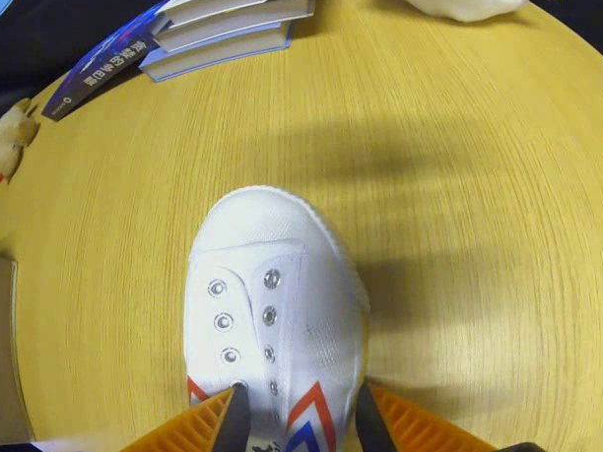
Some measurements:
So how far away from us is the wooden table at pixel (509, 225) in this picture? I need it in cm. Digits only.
15
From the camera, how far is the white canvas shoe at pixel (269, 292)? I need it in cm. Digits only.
13
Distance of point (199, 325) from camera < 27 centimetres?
yes
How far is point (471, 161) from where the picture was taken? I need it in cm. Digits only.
17
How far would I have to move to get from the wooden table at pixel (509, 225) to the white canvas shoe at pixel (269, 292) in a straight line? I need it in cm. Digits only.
14
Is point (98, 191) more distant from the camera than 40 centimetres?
no
